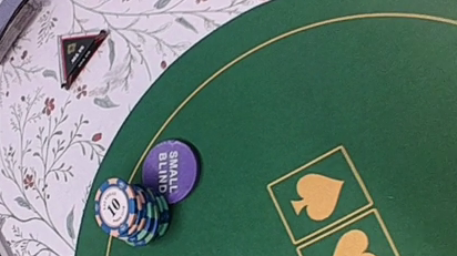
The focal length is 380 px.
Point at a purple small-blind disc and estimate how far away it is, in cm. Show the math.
Pixel: (170, 172)
Edges: (157, 191), (188, 147)
Span in the image = sqrt((188 - 157)^2 + (191 - 147)^2) = 54 px
Real span: about 4.0 cm
Depth = focal length * real span / span in the image = 380 * 4.0 / 54 = 28.1 cm
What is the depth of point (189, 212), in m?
0.263
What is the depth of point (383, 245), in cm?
21.4
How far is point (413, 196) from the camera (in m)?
0.213
